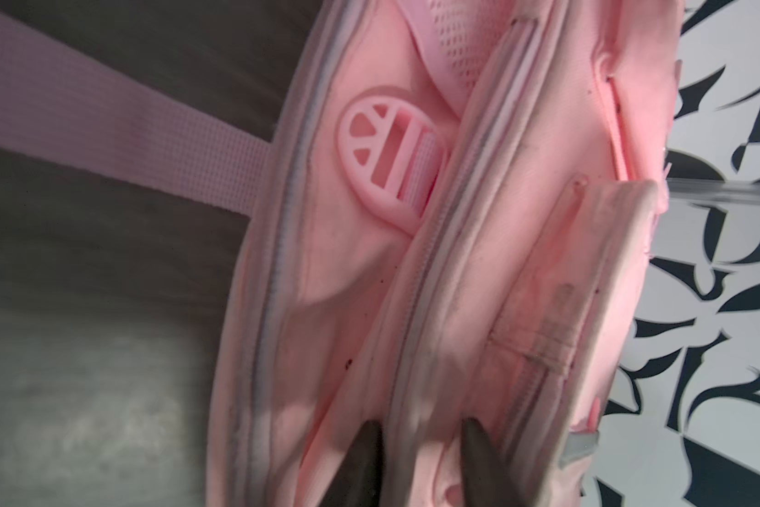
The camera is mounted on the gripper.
### Need the vertical delta between the gripper's pointing axis and the pink strap in tool coordinates. I need it in metres. Number only. Count up as positive.
0.083

### Need the vertical delta between the gripper's pointing axis and the bag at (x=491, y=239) in tool coordinates. I need it in metres. Number only. Count up as positive.
0.053

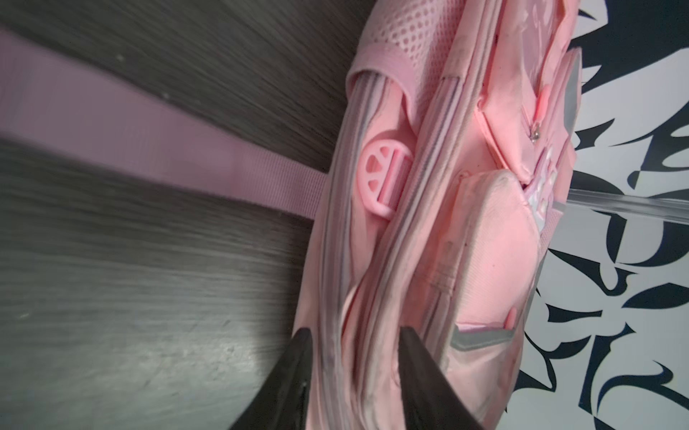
### Need the vertical delta between the gripper's pointing axis and the bag strap at (x=149, y=148) in tool coordinates. I need it in metres. Number only. Use signs: + is up.
0.065

